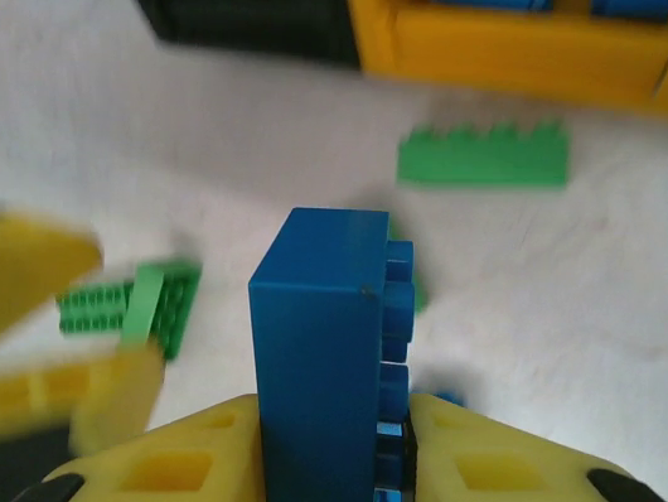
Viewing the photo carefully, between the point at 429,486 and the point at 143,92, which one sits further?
the point at 143,92

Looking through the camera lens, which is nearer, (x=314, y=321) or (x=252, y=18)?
(x=314, y=321)

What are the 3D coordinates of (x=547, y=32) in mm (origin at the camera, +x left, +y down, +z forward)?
(-70, -72, 161)

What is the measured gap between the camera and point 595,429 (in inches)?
8.17

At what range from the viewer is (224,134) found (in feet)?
0.91

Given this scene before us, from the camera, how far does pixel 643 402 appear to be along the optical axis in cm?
19.9

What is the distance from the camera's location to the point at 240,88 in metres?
0.27

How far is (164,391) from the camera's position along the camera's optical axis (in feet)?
1.03

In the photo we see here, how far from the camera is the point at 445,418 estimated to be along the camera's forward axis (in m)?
0.08

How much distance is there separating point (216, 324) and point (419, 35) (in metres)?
0.19

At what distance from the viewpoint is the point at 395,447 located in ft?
0.28

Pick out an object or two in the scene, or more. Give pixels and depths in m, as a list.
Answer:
- orange bin (521, 49): 0.169 m
- upright blue lego brick (320, 347): 0.074 m
- table (634, 284): 0.197 m

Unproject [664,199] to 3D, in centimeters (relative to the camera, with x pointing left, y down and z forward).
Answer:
(-12.7, -2.0, 19.0)

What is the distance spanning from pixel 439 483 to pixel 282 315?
0.03 meters

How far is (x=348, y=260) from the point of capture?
0.08m

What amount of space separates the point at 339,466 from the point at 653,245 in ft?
0.56

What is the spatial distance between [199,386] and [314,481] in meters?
0.23

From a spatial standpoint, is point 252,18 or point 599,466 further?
point 252,18
